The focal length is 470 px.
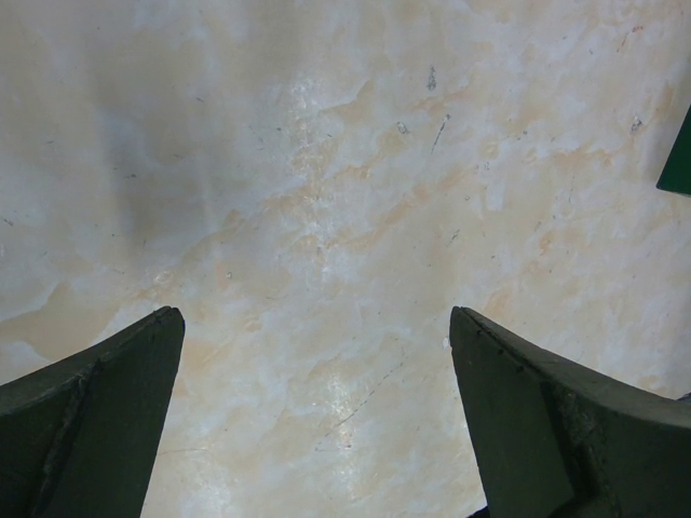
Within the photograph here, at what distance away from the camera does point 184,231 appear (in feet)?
0.605

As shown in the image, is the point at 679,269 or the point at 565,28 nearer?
the point at 565,28

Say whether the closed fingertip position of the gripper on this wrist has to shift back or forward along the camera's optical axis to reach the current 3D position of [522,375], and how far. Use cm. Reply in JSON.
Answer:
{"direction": "back", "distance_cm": 5.0}

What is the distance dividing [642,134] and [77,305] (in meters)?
0.325

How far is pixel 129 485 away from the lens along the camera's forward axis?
4.13 inches

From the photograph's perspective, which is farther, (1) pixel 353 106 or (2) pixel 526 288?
(2) pixel 526 288

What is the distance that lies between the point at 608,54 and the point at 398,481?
27.9cm

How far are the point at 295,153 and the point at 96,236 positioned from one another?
8.5cm

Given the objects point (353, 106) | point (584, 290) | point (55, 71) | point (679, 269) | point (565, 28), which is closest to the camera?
point (55, 71)

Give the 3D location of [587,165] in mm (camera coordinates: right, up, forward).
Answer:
(142, 55, 282)

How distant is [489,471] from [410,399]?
0.165m

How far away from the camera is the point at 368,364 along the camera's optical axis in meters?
0.255

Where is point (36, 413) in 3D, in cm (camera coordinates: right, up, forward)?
(-4.9, -2.4, 7.0)

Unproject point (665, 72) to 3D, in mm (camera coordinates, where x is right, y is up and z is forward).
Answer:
(189, 110, 286)

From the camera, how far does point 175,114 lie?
168mm

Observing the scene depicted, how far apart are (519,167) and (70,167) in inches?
8.50

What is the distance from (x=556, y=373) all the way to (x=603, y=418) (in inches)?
0.86

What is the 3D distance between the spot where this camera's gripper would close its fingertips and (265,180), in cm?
7.2

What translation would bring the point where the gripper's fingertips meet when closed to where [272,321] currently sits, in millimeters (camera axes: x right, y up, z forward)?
(-24, -10, 69)

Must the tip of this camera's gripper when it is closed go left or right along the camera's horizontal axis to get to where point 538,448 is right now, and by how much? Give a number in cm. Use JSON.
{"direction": "right", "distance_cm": 4.7}

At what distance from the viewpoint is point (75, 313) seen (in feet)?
0.573

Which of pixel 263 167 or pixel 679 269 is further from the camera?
pixel 679 269

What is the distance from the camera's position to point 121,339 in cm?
10.9

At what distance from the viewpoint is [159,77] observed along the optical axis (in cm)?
16.2

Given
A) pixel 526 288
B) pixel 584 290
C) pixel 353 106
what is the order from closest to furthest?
pixel 353 106 < pixel 526 288 < pixel 584 290

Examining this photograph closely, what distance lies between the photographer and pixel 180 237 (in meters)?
0.185

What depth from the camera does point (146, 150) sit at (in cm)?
16.8
